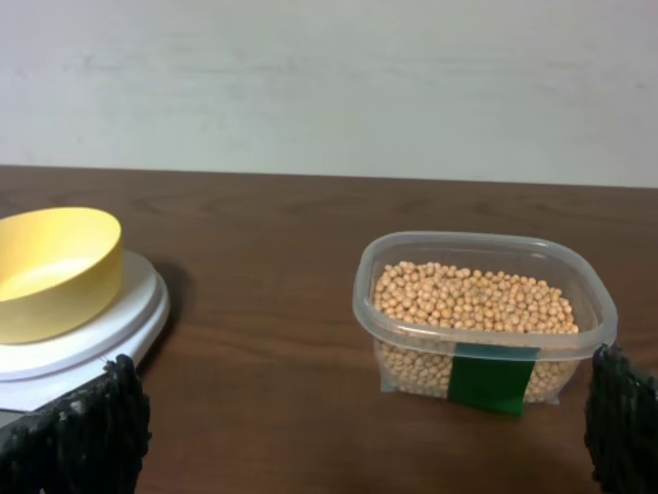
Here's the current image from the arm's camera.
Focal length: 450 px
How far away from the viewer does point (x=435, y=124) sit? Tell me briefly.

That's 21.9 inches.

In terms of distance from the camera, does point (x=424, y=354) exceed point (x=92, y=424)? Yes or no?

yes

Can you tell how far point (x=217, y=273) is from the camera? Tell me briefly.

Close to 17.4 inches.

